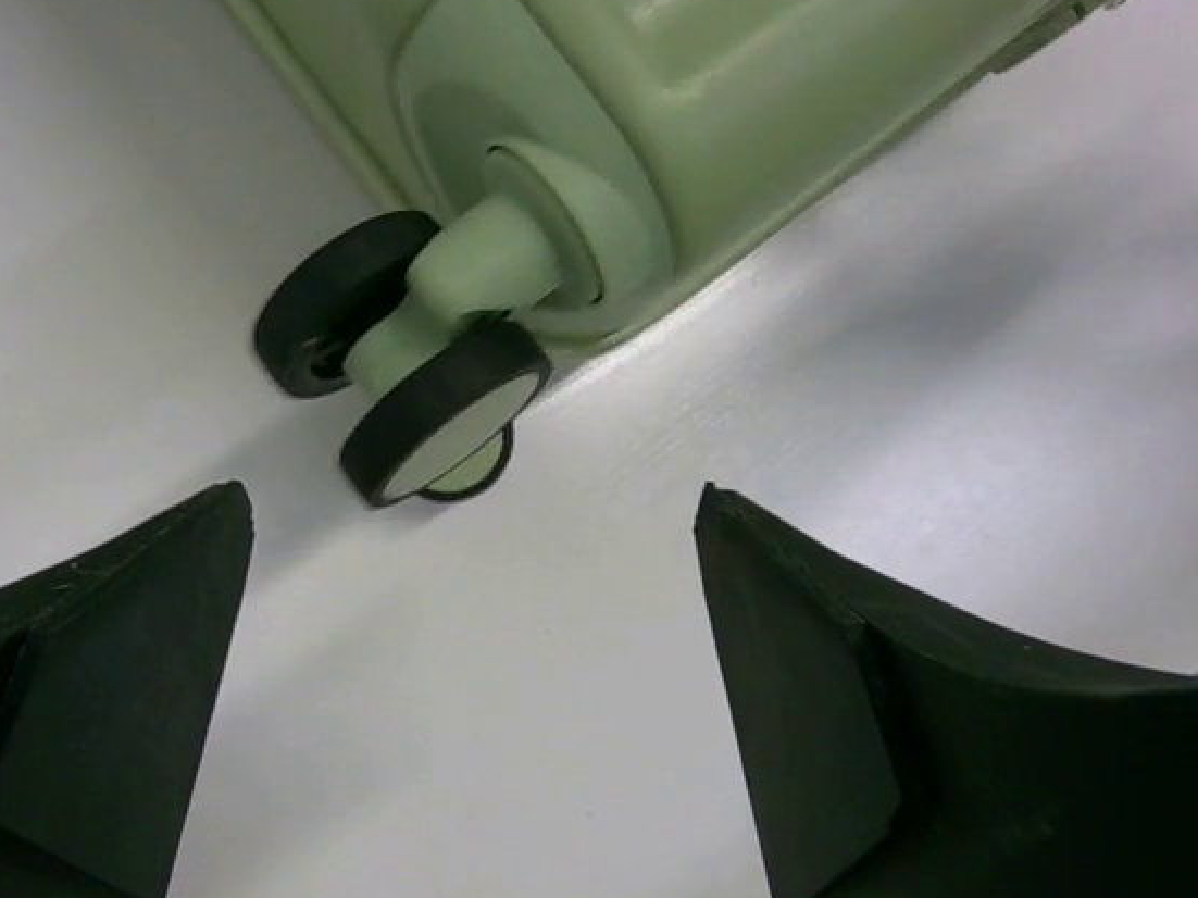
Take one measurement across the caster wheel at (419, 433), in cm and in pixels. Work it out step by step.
Physical span: about 5.2 cm
Opposite edges: (357, 488), (531, 336)
Apparent span = sqrt((531 - 357)^2 + (488 - 336)^2) = 231 px
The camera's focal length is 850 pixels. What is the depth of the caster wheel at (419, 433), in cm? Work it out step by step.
Depth = focal length * physical span / apparent span = 850 * 5.2 / 231 = 19.1 cm
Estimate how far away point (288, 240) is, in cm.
39.7
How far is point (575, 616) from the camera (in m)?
0.399
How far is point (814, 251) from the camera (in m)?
0.427
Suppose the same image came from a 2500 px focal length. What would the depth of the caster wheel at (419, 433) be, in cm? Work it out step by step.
Depth = focal length * physical span / apparent span = 2500 * 5.2 / 231 = 56.3 cm
